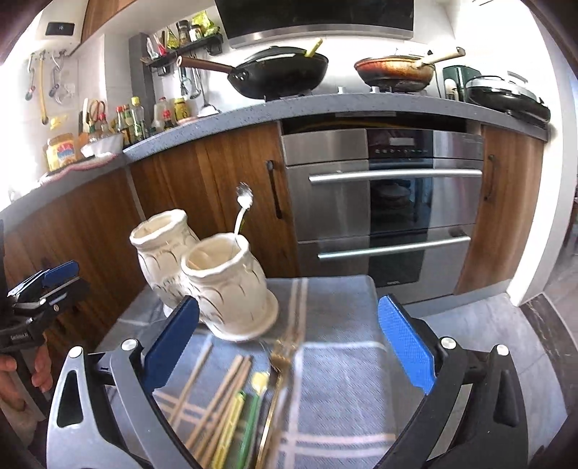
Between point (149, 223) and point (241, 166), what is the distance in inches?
12.03

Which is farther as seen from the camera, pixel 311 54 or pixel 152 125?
pixel 152 125

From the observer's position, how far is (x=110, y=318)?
421 millimetres

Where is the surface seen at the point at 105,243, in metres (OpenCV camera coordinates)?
(-0.481, 0.018, 0.449)

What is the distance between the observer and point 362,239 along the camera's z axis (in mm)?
598

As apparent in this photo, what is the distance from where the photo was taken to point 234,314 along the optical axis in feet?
0.740

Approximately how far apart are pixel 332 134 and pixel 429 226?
38.6cm

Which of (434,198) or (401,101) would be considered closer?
(401,101)

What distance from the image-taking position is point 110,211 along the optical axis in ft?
1.542

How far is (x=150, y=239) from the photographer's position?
0.716ft

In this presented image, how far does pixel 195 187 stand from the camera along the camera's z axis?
557 mm

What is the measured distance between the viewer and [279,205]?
55.9cm

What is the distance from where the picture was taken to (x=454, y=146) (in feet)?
1.435

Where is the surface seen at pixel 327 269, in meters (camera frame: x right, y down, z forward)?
(0.123, 0.099, 0.654)

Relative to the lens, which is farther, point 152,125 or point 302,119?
point 152,125

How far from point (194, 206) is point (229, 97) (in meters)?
0.682

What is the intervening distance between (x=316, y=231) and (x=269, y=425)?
490mm

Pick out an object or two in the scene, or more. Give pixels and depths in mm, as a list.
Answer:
- striped cloth [343,360]: 214 mm
